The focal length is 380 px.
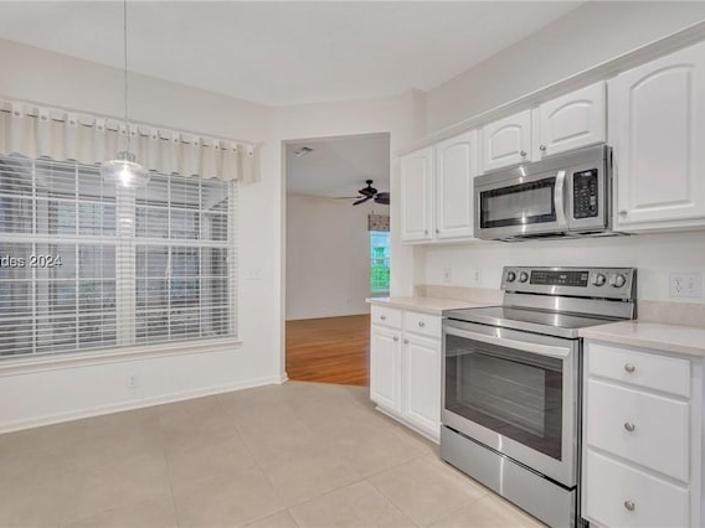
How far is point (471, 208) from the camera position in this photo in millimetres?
2650

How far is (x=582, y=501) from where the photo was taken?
1663 millimetres

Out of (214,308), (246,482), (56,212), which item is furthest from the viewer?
(214,308)

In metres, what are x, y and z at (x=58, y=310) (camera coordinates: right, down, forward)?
(-2.32, 0.37, 3.08)

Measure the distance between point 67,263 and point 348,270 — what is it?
6359 millimetres

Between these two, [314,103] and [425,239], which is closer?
[425,239]

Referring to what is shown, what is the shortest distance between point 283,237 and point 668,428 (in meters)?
3.35

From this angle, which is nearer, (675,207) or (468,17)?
(675,207)

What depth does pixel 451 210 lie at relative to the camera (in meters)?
2.81

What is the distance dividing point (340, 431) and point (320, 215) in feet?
20.9

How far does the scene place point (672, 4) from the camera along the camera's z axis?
192cm

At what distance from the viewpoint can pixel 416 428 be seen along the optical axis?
8.98ft

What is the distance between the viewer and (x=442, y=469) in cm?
227

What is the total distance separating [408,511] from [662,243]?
6.07 ft

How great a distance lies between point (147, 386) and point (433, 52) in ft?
12.0

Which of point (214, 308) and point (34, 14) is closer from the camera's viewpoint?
point (34, 14)

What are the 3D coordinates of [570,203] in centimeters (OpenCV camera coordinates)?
(116, -32, 200)

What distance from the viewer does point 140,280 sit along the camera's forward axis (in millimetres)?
3381

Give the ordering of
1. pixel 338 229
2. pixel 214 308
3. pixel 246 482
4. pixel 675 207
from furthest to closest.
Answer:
pixel 338 229 > pixel 214 308 > pixel 246 482 > pixel 675 207

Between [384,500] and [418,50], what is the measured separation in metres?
3.03

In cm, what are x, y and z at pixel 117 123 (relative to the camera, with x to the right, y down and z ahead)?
(-195, -117, 322)

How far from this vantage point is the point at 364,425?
2.89 m

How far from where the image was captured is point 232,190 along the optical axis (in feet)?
12.5
